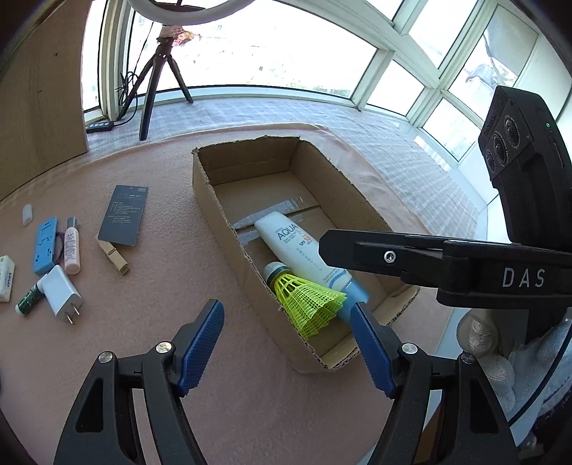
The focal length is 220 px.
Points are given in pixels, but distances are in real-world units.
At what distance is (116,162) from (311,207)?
1.028 ft

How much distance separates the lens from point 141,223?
0.214 meters

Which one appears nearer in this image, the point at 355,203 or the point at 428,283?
the point at 428,283

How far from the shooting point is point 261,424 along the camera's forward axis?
14.5cm

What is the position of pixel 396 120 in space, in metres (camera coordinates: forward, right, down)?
(1.009, 0.627, -0.711)

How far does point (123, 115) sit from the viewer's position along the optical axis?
308 mm

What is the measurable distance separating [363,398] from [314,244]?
0.178 meters

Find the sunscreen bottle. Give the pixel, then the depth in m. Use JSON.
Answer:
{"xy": [300, 250], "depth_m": 0.221}

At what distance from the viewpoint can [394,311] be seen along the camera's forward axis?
0.196 meters

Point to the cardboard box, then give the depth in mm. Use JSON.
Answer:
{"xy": [211, 200], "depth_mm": 195}

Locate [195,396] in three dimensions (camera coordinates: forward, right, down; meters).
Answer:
(0.144, -0.078, 0.130)

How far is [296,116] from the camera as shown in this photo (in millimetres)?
508

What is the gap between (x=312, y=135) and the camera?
45.8 cm

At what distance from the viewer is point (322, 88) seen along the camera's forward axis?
2.177ft

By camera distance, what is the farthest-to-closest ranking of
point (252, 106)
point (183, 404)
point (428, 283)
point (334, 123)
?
point (334, 123) > point (252, 106) > point (183, 404) > point (428, 283)

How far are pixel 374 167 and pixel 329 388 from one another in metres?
0.474

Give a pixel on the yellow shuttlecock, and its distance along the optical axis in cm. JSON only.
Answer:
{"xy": [307, 298], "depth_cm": 16.9}

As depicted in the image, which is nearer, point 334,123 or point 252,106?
point 252,106

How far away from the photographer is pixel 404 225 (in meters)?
0.378

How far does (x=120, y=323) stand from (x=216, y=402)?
0.372 feet
